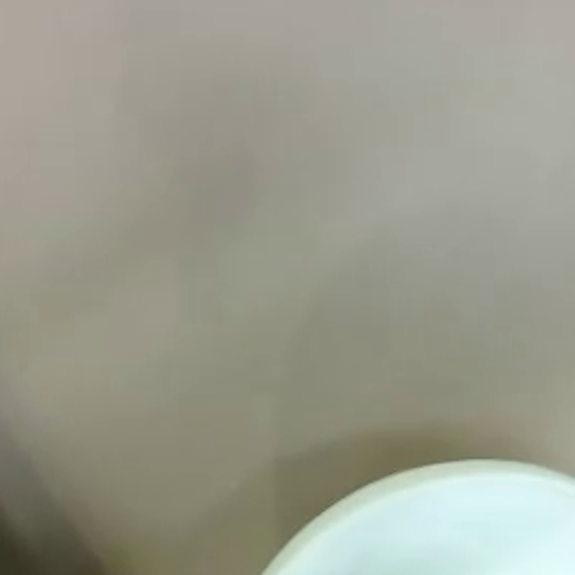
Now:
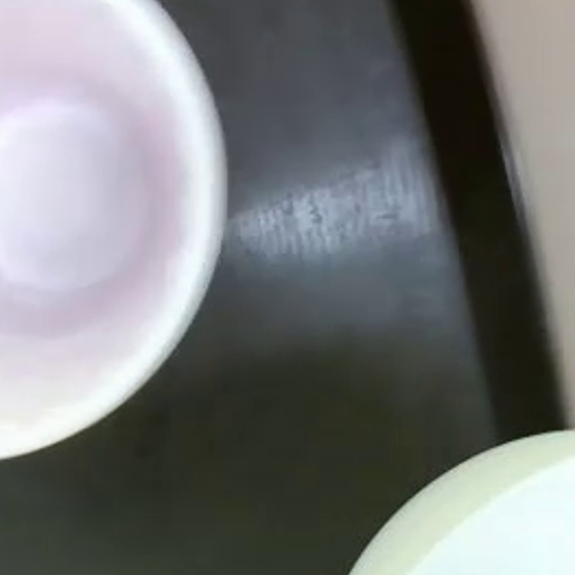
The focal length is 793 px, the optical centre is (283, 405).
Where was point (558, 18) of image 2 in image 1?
[47, 366]
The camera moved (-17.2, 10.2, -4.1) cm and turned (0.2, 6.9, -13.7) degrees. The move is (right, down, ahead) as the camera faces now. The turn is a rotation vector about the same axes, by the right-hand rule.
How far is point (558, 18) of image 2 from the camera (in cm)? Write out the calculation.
Match in image 1: (47, 366)
Lens distortion: too large to triangulate
Depth by eye ~ 23.2 cm
